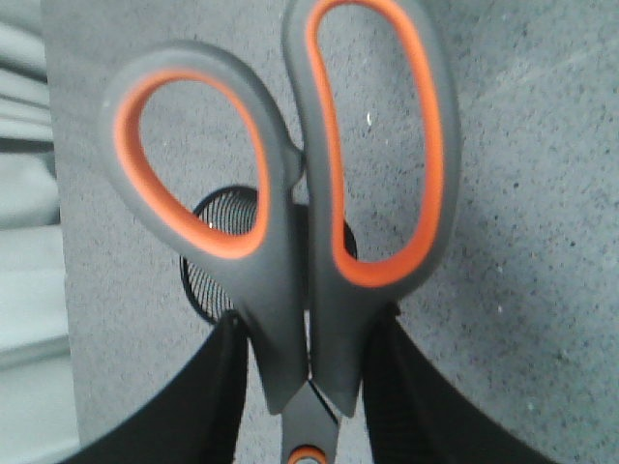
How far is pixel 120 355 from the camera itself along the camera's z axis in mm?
484

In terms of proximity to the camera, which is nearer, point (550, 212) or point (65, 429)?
point (550, 212)

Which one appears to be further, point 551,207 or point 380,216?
point 380,216

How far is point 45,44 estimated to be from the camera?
2.027 feet

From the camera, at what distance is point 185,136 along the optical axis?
1.539ft

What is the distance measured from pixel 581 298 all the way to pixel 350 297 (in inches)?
9.01

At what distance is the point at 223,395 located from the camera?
3.13 inches

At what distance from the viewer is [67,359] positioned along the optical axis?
0.532m

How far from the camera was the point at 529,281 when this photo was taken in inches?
11.63

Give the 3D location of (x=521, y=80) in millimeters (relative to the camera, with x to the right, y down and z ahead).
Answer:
(136, -85, 309)

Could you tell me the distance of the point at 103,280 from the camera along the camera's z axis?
51.1 centimetres

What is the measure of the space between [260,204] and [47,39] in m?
0.646

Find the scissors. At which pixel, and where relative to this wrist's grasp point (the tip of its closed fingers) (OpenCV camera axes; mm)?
(290,222), offset (-4, -31, -11)

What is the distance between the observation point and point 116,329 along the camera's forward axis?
492 mm

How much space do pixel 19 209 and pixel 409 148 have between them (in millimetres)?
467

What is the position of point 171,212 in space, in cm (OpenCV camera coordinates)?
(-3.1, 0.0, 10.7)

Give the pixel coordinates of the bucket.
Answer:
(208, 279)

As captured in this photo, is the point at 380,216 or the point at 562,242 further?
the point at 380,216

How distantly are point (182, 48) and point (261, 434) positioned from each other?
74 millimetres
